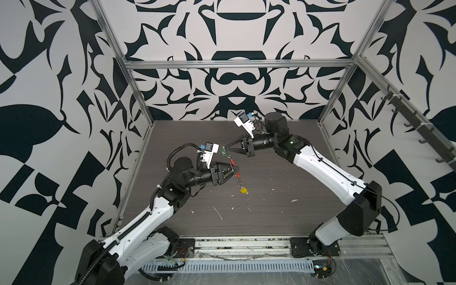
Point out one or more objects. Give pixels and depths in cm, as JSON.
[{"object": "white slotted cable duct", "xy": [301, 264], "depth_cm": 71.8}]
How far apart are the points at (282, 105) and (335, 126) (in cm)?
34.6
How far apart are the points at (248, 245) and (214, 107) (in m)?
0.813
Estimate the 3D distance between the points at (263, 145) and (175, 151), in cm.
29.1
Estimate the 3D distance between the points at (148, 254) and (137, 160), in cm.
67.1
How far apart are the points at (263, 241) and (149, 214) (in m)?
0.516
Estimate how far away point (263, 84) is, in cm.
107.6
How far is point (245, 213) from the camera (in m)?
0.850
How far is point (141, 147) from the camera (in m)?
1.162
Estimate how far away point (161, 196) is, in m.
0.550
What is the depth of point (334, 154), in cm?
111.3
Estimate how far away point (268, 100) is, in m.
1.160
